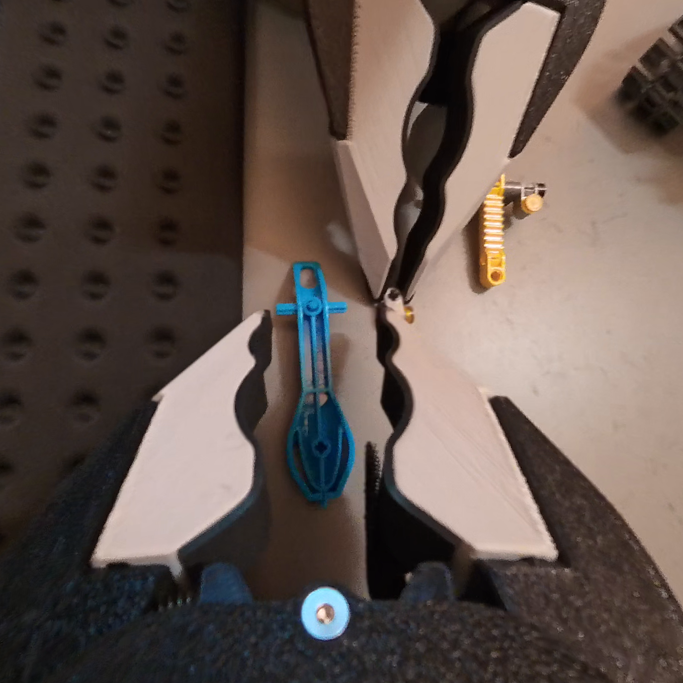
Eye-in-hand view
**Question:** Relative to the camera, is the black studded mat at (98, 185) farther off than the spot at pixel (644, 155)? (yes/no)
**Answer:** No.

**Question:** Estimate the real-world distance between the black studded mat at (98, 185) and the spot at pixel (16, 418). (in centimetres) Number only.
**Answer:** 8.8

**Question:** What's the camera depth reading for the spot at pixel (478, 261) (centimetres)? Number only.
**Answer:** 19.1

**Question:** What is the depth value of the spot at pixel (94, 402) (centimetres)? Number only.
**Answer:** 13.3

